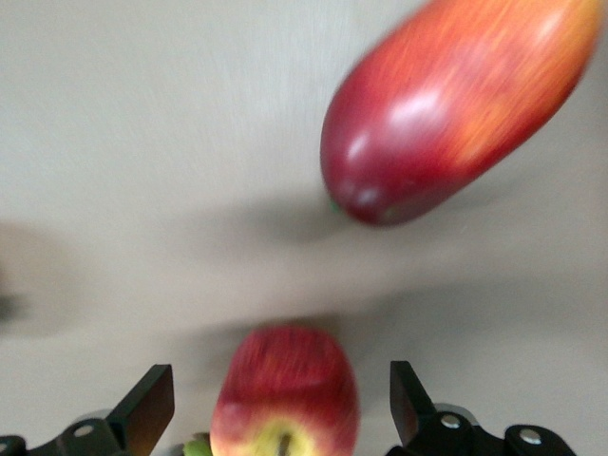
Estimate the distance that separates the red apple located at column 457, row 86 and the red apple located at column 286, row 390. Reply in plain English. Going straight from the red apple located at column 457, row 86 to the red apple located at column 286, row 390 covers 12.8 centimetres.
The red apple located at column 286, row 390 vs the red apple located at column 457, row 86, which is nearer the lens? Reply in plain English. Comparing the red apple located at column 286, row 390 with the red apple located at column 457, row 86, the nearer to the camera is the red apple located at column 457, row 86.
